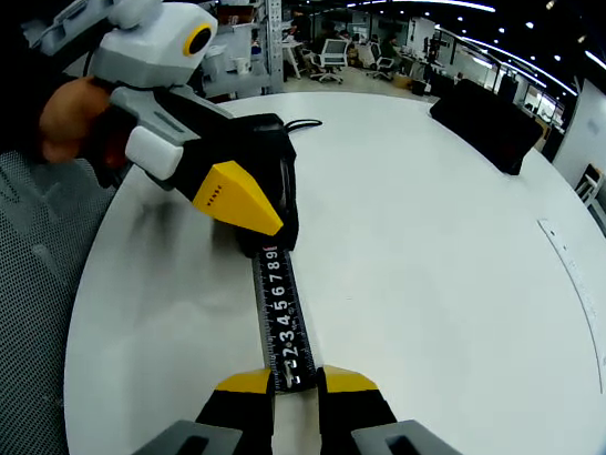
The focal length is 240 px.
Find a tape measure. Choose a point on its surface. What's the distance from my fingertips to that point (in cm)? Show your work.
Where the fingertips would meet: at (295, 364), depth ≈ 12.5 cm
Tape measure: at (286, 343), depth ≈ 12.0 cm
Forward = object depth - fingertip depth = 12.0 - 12.5 = -0.5 cm
Right of the fingertips ≈ -0.5 cm
Down from the fingertips ≈ -1.6 cm
Distance = √(forward² + right² + down²) = √((-0.5)² + (-0.5)² + (-1.6)²) = 1.7 cm
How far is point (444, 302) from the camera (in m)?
0.143
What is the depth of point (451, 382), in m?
0.110
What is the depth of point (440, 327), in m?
0.132
